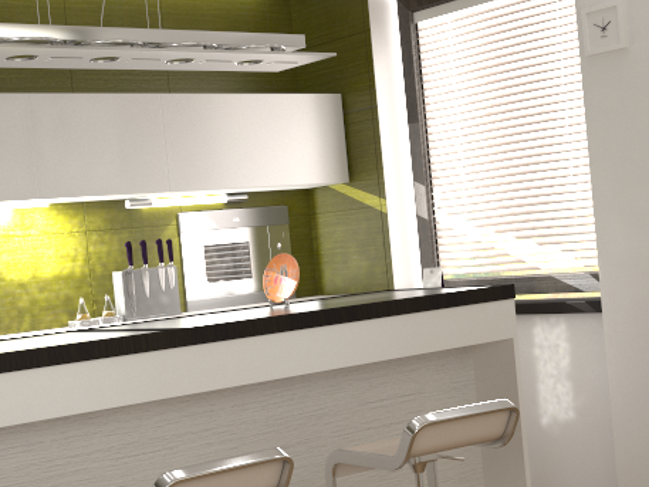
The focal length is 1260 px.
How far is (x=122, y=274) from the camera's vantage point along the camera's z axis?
18.0 feet

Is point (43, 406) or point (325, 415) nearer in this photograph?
point (43, 406)

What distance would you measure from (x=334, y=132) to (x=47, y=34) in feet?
8.24

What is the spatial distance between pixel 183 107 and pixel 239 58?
4.44ft

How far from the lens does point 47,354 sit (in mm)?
3369

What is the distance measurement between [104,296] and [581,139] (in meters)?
2.17

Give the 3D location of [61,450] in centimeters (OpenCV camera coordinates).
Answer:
(-76, 60, 361)

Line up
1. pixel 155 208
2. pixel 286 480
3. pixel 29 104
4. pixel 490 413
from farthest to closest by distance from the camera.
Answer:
pixel 155 208, pixel 29 104, pixel 490 413, pixel 286 480

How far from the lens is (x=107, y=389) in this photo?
3490 millimetres

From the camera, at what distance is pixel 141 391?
11.7ft

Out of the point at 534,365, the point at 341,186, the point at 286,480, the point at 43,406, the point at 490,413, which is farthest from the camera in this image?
the point at 341,186

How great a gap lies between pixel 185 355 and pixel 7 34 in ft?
3.54

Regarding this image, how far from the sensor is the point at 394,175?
19.8ft

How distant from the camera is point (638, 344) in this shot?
16.0 feet

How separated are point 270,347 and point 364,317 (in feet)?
1.32

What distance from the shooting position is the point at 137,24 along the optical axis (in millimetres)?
5798

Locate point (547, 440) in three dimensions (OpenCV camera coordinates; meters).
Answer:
(0.94, 0.83, 5.38)

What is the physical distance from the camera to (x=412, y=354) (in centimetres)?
428

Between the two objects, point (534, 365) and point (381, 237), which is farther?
point (381, 237)

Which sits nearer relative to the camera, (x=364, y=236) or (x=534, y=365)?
(x=534, y=365)

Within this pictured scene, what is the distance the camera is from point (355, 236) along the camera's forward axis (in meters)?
6.17

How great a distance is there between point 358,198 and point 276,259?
1.60 metres

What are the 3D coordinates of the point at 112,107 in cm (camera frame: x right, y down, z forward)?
(-90, -58, 529)
